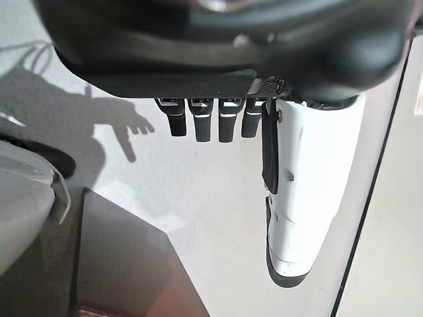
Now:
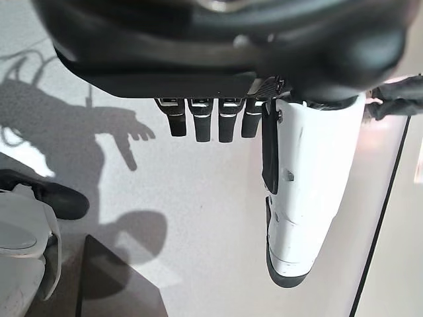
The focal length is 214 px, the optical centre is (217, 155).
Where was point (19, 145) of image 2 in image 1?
out of view
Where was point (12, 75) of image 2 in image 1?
out of view
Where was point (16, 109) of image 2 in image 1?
out of view
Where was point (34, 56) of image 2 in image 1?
out of view
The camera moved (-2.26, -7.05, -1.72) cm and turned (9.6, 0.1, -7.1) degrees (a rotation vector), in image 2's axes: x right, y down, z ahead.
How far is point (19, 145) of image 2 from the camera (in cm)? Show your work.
Same point in image 1: out of view, so can't triangulate
Estimated depth ≈ 46.5 cm
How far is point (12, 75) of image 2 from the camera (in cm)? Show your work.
Same point in image 1: out of view, so can't triangulate
Estimated depth ≈ 45.0 cm
